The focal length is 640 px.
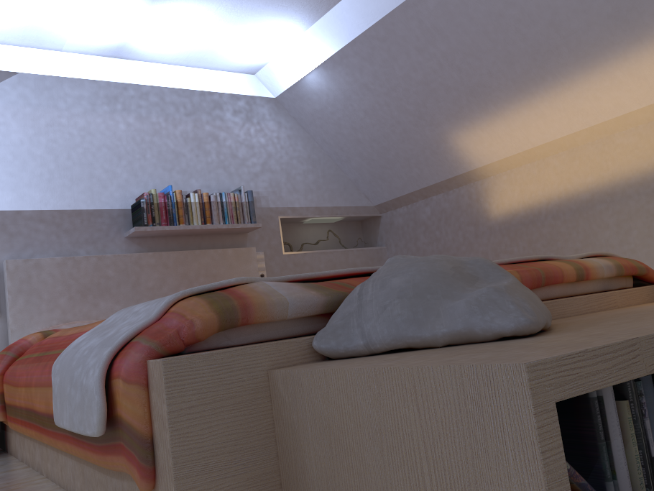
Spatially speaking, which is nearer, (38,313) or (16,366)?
(16,366)

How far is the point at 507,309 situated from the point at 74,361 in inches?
39.4

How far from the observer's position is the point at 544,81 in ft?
12.1

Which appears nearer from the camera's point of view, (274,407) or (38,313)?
(274,407)

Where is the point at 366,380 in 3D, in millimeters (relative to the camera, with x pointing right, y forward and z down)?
(63, 1012, 214)

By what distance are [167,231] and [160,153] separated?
0.62m

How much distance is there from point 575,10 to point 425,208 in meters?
2.04

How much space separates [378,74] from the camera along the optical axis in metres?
4.33

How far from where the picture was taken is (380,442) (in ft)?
3.25

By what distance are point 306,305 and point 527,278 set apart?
0.78 meters

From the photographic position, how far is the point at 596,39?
3344 mm

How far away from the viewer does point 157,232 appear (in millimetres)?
4204

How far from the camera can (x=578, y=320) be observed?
1558 mm

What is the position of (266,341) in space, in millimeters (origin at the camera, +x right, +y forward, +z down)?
(-138, 1450, 217)

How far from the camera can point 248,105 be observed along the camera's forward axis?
16.2 feet

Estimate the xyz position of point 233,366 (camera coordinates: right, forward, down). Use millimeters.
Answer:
(-182, 1242, 236)

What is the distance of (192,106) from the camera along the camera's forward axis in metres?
4.68

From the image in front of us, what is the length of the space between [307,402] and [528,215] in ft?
11.2

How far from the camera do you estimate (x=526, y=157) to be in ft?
13.7

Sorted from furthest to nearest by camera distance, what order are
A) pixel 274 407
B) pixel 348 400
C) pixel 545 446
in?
pixel 274 407, pixel 348 400, pixel 545 446

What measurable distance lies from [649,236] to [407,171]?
1.86 meters

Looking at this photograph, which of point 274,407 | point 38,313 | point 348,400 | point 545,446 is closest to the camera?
point 545,446

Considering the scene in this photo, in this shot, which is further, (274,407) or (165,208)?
(165,208)
